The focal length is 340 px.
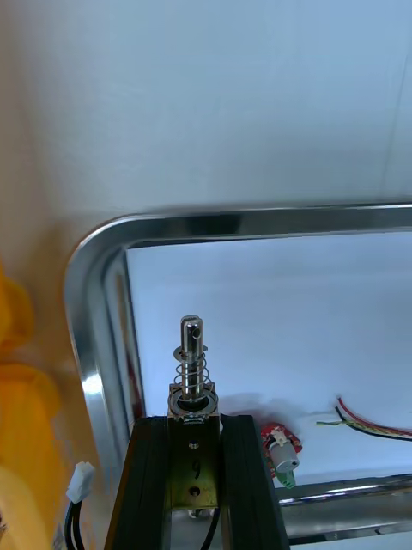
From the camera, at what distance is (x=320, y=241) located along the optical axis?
18.3 cm

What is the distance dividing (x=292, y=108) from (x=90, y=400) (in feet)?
0.580

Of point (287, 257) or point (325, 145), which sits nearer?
point (325, 145)

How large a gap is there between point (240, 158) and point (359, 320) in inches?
4.86

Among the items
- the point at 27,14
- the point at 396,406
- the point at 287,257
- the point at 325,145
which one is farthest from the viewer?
the point at 396,406

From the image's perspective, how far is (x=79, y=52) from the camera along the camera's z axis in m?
0.140

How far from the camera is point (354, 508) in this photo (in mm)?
257

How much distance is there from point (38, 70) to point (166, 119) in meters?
0.057

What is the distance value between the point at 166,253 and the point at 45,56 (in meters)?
0.101

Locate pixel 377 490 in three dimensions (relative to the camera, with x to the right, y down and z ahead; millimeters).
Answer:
(144, 179, 267)

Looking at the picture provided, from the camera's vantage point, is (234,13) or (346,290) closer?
(234,13)

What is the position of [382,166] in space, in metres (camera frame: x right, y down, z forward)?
(0.094, -0.051, 0.170)

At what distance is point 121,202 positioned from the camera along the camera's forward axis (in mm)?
166

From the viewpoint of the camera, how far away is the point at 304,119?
0.158 m

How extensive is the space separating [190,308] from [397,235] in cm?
12.2

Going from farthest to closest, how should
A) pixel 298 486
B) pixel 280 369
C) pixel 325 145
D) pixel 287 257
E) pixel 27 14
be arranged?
pixel 298 486
pixel 280 369
pixel 287 257
pixel 325 145
pixel 27 14

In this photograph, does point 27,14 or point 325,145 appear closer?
point 27,14

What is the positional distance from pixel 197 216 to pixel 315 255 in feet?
0.262

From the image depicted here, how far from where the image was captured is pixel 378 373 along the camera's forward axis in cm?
22.4

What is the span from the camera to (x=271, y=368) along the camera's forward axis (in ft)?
0.702

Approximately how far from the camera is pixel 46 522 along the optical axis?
16.3 centimetres

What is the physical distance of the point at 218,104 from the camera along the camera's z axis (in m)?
0.152

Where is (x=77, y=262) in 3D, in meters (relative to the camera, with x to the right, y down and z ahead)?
(-0.052, -0.002, 0.145)
